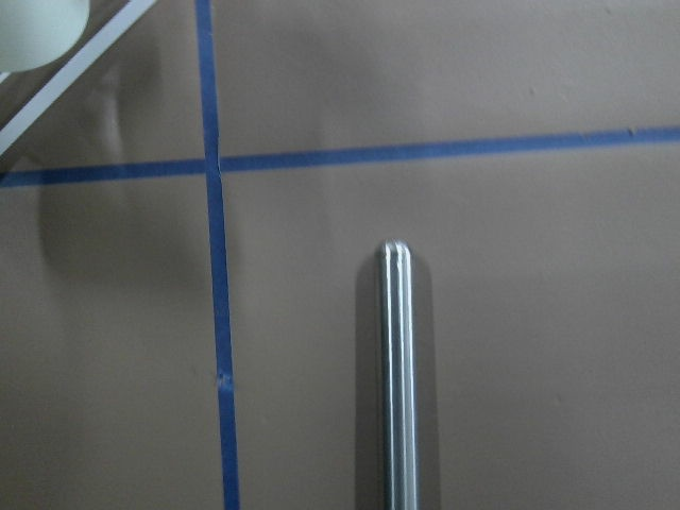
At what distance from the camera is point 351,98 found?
31.2cm

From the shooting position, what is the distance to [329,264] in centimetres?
30.9

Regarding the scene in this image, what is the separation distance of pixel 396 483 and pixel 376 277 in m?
0.12

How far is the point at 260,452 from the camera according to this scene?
0.31 meters

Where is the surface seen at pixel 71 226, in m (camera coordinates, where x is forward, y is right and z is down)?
(0.311, -0.169, -0.019)

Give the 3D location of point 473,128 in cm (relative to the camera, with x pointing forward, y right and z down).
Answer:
(31.1, 8.4, -8.2)

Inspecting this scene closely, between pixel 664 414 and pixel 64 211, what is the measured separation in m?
0.40

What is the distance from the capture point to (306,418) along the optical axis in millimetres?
307

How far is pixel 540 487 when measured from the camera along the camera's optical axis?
0.30 meters

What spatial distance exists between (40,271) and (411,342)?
235 millimetres

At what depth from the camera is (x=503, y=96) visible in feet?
1.02

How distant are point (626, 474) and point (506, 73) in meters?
0.26

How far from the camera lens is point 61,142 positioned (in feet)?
1.02

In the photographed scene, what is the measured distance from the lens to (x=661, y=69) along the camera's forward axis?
311mm

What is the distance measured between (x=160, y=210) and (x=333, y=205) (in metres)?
0.11

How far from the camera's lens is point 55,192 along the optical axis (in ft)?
1.02

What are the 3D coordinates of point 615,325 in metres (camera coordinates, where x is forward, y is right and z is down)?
(0.307, 0.171, 0.042)

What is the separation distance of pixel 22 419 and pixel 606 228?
38.4 cm
